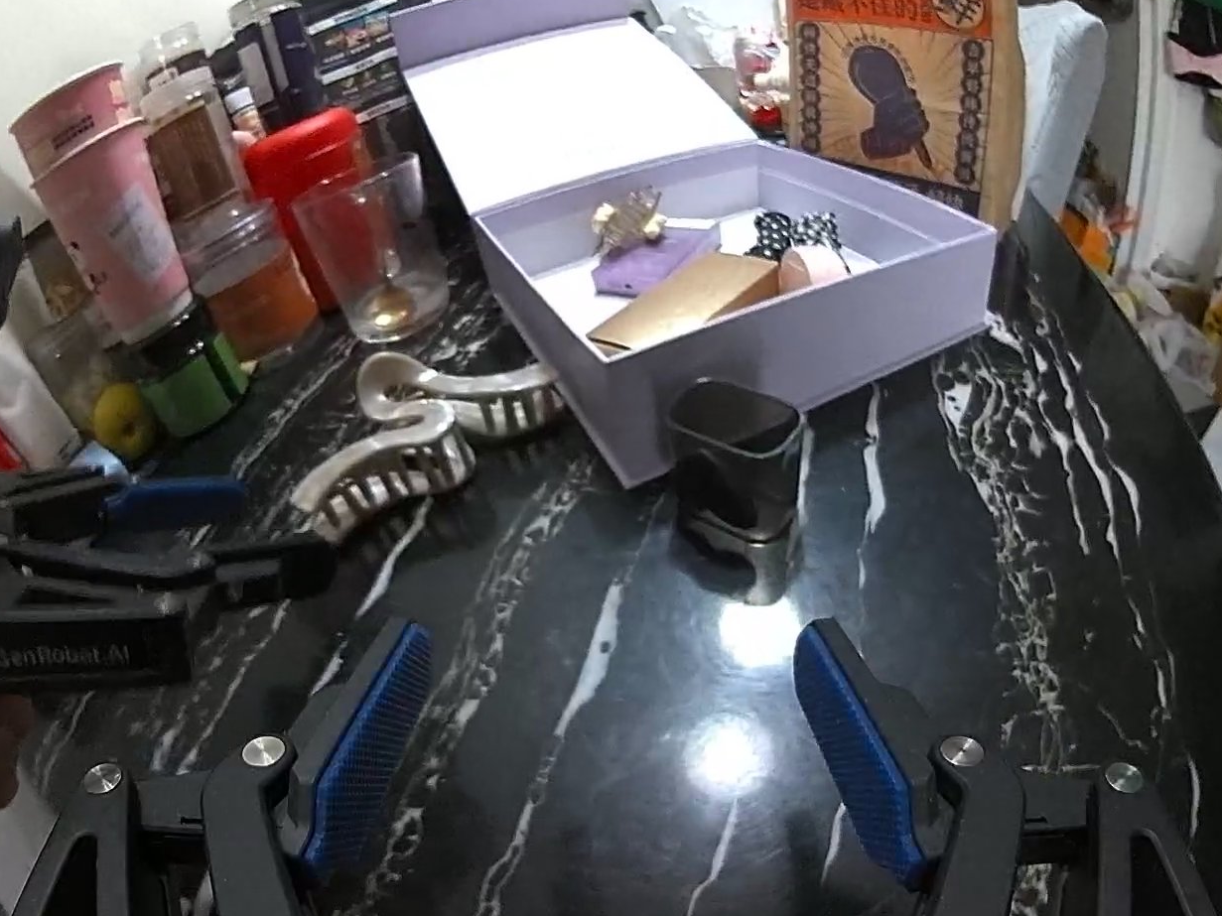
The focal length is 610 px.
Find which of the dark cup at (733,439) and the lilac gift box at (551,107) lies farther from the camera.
The lilac gift box is deeper.
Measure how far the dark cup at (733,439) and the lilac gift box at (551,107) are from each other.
Straight line: 34.5 cm.
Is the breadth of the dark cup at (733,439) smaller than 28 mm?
No.
